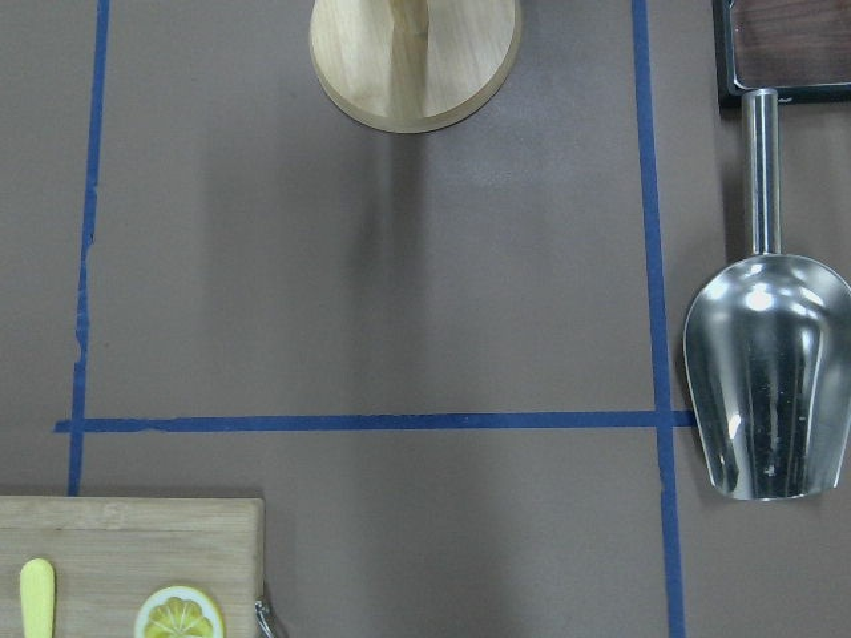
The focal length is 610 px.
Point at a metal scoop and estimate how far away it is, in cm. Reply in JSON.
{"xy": [766, 342], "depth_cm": 34.6}
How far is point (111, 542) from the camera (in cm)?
40.5
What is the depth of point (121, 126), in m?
0.460
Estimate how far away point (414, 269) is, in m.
0.418
